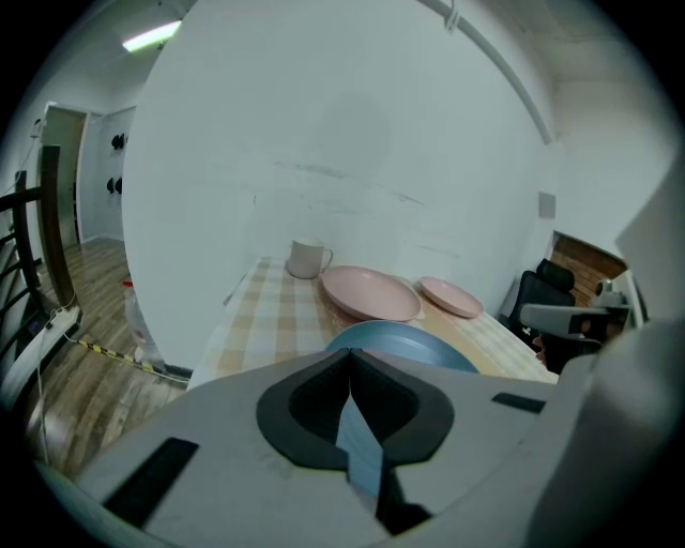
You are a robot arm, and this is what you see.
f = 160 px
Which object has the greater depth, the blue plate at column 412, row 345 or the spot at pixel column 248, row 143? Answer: The spot at pixel column 248, row 143
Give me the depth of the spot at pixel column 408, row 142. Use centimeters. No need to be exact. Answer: 43 cm
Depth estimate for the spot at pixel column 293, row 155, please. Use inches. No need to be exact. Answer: 15 in
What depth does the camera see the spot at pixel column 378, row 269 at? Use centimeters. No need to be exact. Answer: 59 cm
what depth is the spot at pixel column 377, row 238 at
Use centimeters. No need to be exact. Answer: 54 cm
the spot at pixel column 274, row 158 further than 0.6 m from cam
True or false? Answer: False
